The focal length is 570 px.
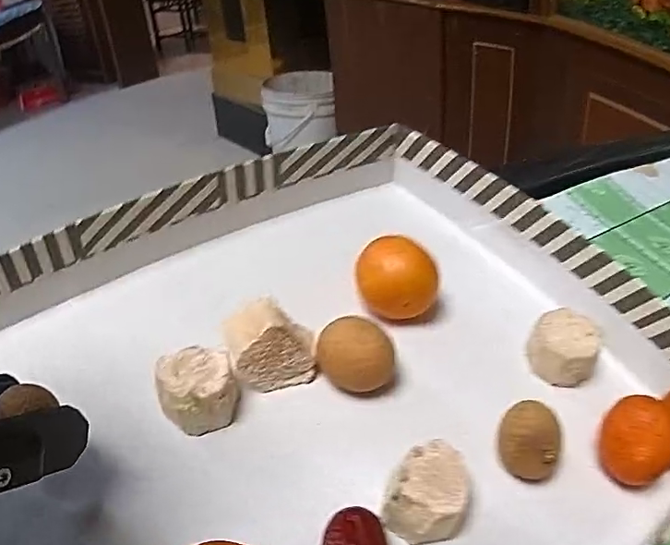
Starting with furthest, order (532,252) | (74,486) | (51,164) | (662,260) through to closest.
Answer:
(51,164) > (662,260) > (532,252) > (74,486)

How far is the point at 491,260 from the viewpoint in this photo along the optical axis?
0.279 metres

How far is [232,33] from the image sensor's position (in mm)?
2109

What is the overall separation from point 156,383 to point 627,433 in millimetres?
166

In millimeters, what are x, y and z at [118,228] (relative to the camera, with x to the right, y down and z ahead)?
(-92, -22, 236)

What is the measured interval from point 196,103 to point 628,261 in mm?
2934

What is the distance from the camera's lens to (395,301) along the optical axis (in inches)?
8.81

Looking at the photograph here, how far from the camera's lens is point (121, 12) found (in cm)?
327.1

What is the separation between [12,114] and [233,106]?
6.569 ft

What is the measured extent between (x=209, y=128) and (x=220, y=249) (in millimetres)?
2485

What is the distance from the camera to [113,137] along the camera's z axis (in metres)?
2.663

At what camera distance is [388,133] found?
0.308 metres

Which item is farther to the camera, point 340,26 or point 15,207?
point 15,207

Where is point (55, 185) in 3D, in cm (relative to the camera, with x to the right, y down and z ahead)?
(-116.0, -43.6, 225.0)

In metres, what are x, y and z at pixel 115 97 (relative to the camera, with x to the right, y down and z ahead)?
(-1.263, -1.156, 3.265)

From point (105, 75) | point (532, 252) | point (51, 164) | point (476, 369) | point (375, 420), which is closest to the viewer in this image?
point (375, 420)

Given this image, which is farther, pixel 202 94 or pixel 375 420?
pixel 202 94

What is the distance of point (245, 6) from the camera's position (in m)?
1.960

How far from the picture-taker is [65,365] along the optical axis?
20.6 cm

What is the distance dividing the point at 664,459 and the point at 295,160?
0.207m

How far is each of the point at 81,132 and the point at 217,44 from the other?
1.051 m

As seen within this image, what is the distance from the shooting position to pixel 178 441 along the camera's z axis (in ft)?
0.598

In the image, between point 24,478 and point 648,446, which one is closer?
point 24,478
